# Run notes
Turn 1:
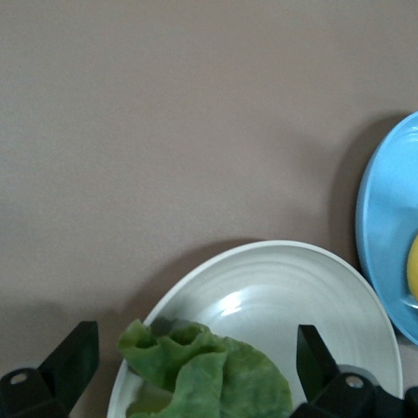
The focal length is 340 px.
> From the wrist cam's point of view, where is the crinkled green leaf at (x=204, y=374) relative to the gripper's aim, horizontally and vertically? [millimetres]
Slide 2 mm right and 21 mm down.
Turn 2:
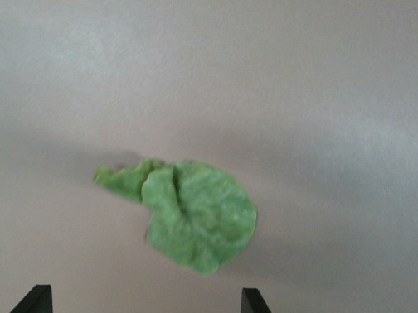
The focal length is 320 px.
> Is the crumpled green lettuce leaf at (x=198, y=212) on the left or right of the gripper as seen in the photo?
Right.
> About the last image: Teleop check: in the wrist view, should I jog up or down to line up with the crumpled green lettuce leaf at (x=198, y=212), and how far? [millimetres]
Move 24 mm up.
